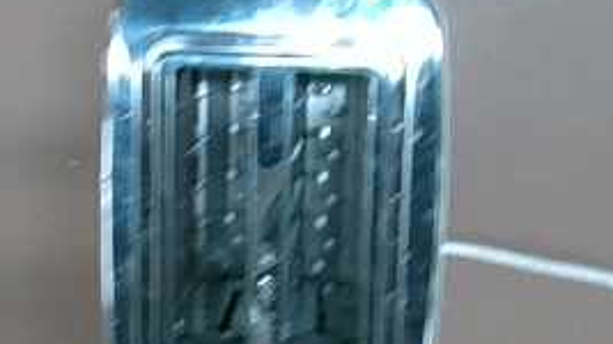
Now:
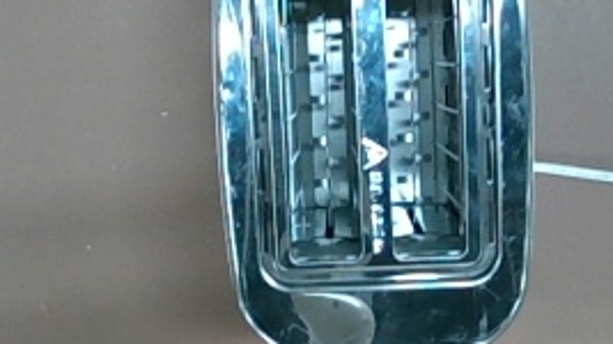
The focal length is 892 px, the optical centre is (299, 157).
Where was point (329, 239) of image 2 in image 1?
[219, 333]
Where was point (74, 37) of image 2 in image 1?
out of view
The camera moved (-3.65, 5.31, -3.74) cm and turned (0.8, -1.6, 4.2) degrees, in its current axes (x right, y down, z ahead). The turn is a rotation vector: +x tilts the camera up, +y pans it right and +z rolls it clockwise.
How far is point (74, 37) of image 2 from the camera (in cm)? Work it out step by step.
In image 1: out of view, so can't triangulate
Depth ~ 62.2 cm
